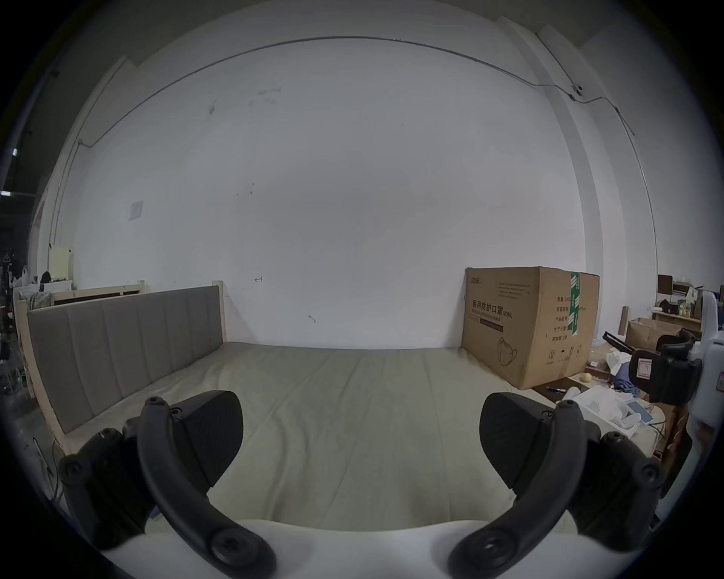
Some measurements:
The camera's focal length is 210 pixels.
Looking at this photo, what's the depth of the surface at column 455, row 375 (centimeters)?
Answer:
about 83.6 centimeters
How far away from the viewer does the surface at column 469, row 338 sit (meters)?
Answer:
about 1.153 meters
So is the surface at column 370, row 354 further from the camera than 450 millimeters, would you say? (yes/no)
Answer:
yes
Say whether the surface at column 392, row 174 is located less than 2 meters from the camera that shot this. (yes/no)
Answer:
yes
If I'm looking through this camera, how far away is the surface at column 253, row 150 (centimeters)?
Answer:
about 111.0 centimeters
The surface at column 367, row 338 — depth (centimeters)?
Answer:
about 122.5 centimeters
